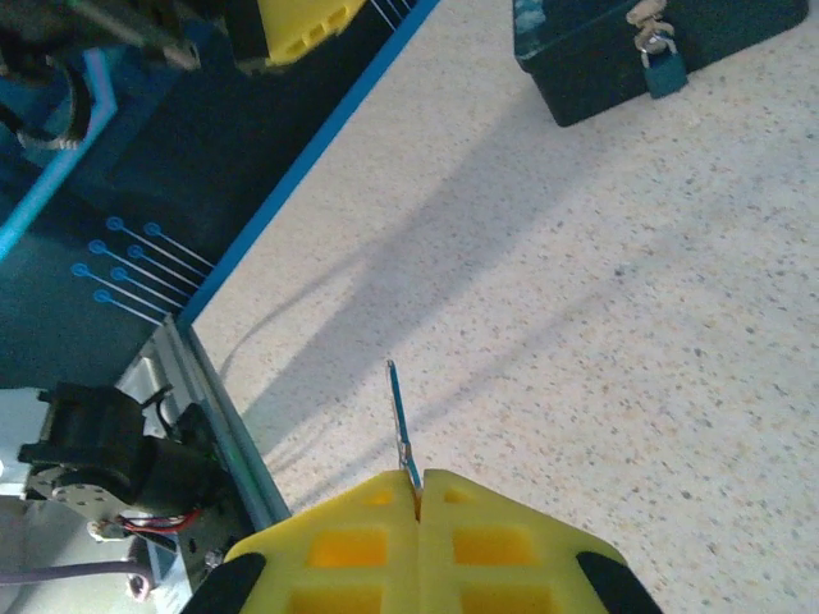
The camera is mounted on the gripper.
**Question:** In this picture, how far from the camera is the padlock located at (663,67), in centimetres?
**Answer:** 34.0 cm

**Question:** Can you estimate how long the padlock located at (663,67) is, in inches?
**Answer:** 1.7 in

